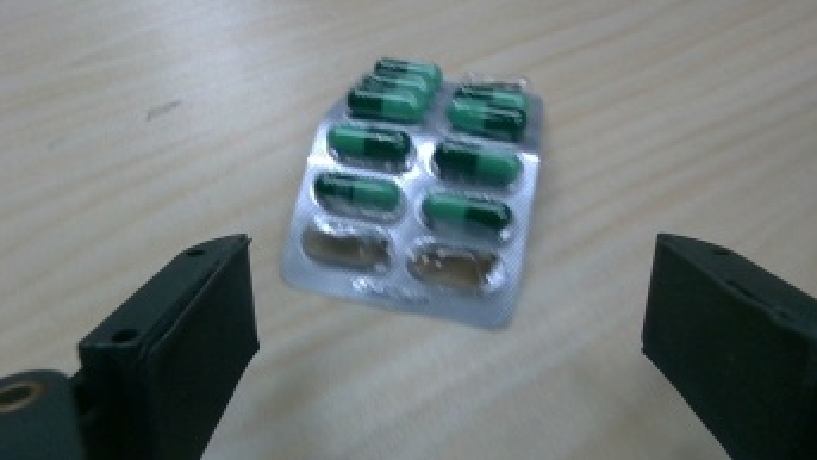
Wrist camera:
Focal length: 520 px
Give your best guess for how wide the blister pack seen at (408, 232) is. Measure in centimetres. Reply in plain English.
The blister pack seen at (408, 232) measures 5.6cm across.
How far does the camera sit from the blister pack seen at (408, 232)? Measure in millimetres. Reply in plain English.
Measured from the camera, the blister pack seen at (408, 232) is 125mm away.
